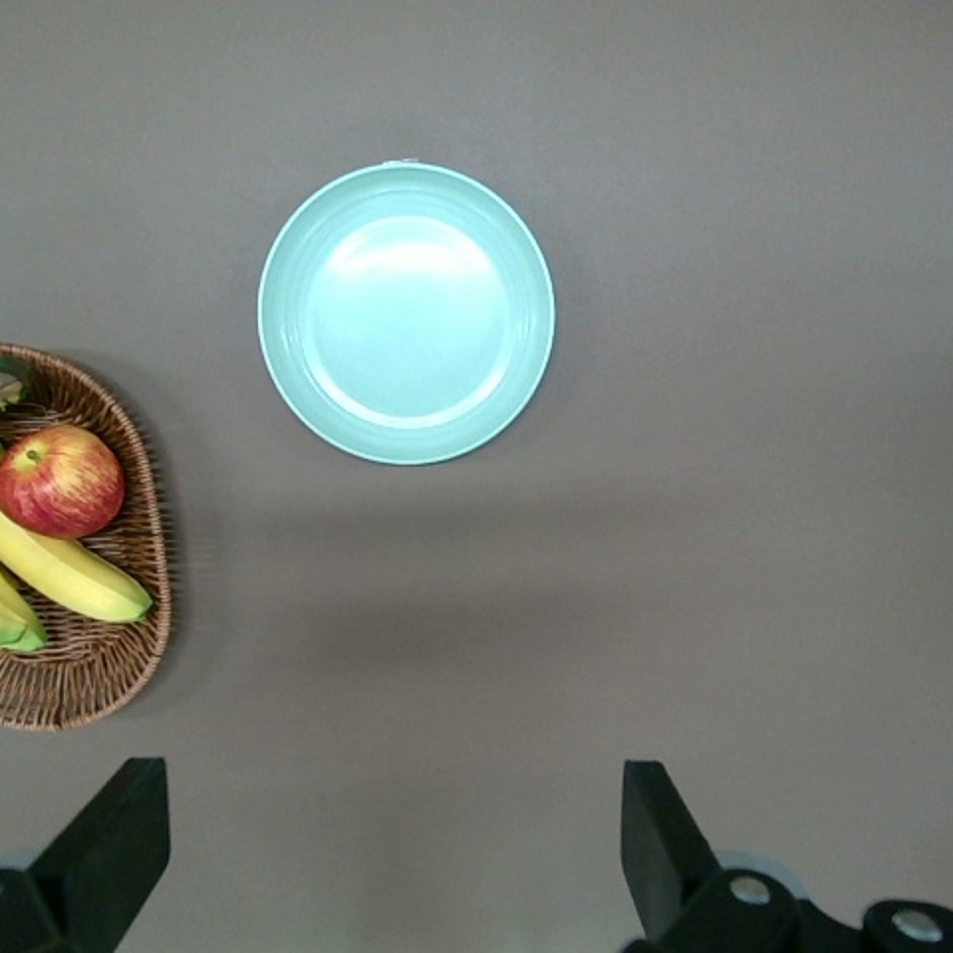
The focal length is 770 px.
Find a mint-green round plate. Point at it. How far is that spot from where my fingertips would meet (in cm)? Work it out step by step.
Where the fingertips would meet: pixel (398, 776), depth ≈ 16.4 cm
Mint-green round plate: pixel (408, 306), depth ≈ 52.8 cm
Ahead = object depth - fingertip depth = 52.8 - 16.4 = 36.4 cm
Right of the fingertips ≈ -1.6 cm
Down from the fingertips ≈ -18.5 cm
Straight-line distance = √(ahead² + right² + down²) = √(36.4² + (-1.6)² + (-18.5)²) = 40.9 cm
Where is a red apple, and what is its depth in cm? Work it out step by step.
Position in the image: (58, 477)
Opposite edges: (58, 425), (58, 537)
Size in the image = 537 - 425 = 112 px
Real size ≈ 7.2 cm
Distance from the camera = focal length · real size / size in the image = 770 · 7.2 / 112 = 49.5 cm
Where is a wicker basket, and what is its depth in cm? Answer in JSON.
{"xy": [94, 666], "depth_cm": 57.2}
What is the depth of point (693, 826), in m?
0.123
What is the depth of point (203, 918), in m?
0.624
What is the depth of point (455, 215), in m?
0.516
